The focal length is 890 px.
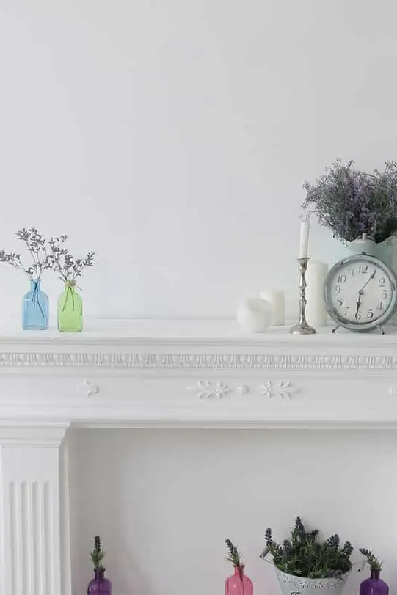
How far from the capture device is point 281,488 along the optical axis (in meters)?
2.43

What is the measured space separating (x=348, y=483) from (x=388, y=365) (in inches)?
17.0

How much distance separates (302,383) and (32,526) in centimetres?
76

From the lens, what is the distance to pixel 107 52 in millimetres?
2378

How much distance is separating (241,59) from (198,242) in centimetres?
50

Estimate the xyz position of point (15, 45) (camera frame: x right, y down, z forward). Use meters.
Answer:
(-0.49, -0.67, 2.39)

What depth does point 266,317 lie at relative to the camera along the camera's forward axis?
223 cm

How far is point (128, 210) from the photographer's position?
2406 mm

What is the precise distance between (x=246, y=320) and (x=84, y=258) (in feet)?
1.64

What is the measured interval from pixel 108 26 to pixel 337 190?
75cm

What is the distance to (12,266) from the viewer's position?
8.01ft

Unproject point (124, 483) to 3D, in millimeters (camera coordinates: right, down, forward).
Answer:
(-203, 512, 2436)

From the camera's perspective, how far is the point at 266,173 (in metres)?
2.39

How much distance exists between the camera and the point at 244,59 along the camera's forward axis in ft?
7.77

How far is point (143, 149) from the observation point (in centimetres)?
239

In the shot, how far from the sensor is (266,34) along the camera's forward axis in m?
2.36

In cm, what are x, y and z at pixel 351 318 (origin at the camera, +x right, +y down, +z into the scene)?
(39, 5, 224)

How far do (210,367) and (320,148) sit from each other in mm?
676
